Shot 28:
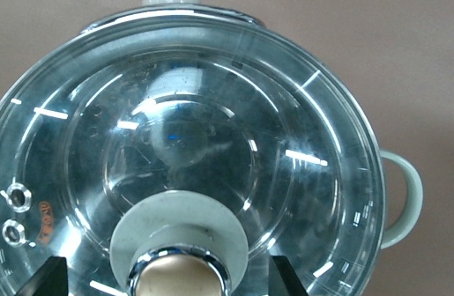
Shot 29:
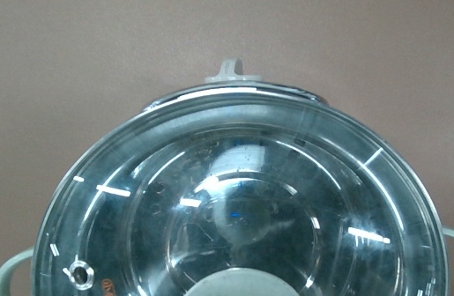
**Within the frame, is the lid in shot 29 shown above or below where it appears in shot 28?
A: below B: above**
A: below

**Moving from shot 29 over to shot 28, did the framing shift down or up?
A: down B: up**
A: down

